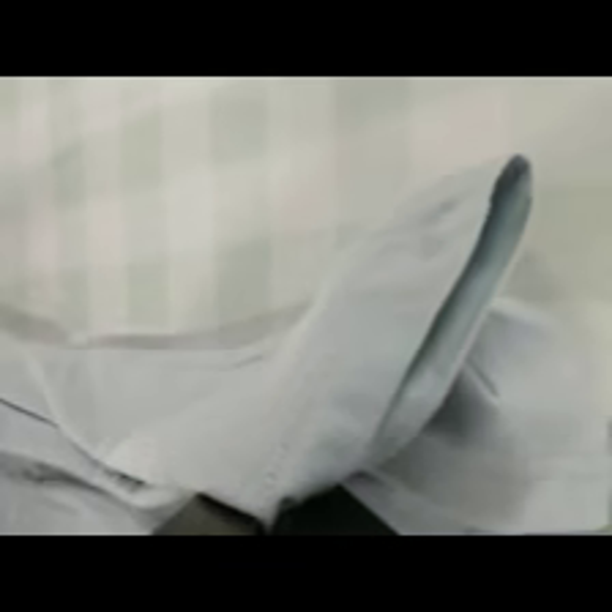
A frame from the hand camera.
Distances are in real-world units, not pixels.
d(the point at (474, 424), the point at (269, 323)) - 116 mm
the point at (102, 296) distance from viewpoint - 404 mm
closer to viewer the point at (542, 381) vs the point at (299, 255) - the point at (542, 381)
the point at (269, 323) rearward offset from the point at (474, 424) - 79 mm
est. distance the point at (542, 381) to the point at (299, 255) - 123 mm
